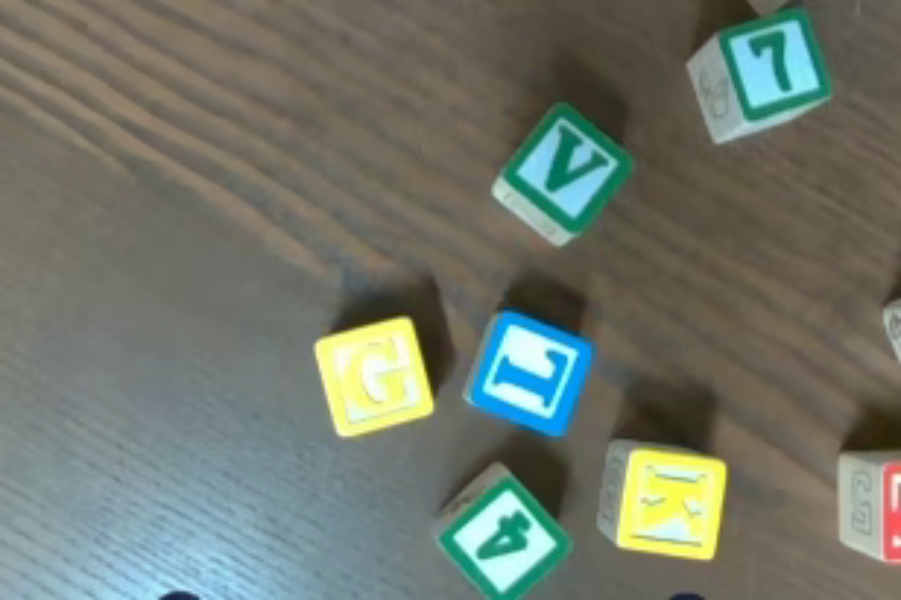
**What does the yellow cube at 372,373 measure across?**
Around 1.2 inches

**What's the camera depth reading for the yellow cube at 372,373?**
Around 11.2 inches

